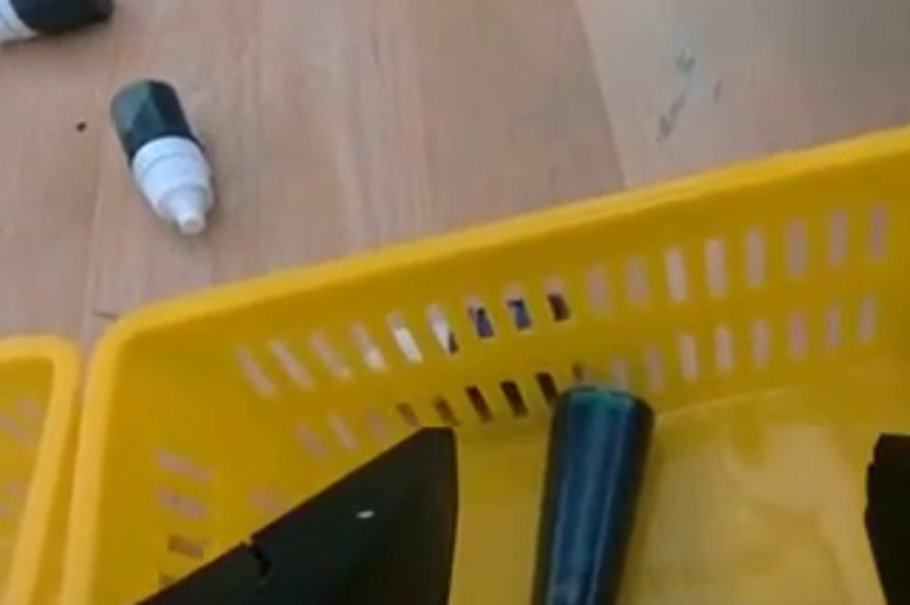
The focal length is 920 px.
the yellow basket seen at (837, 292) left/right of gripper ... Right.
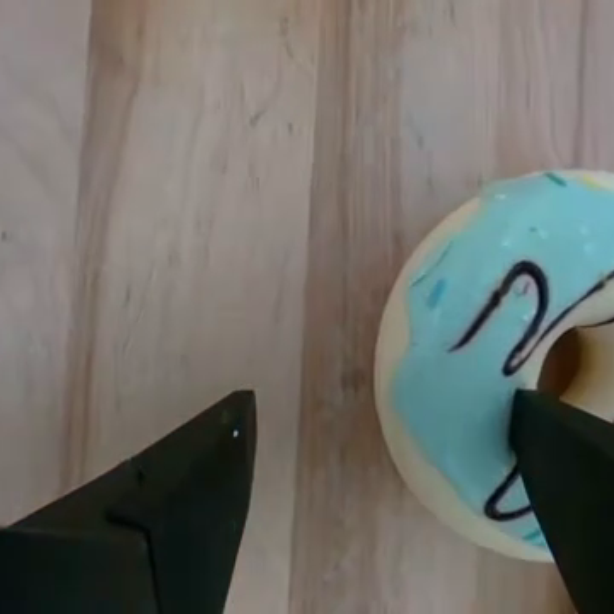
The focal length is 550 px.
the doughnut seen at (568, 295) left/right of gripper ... Right.
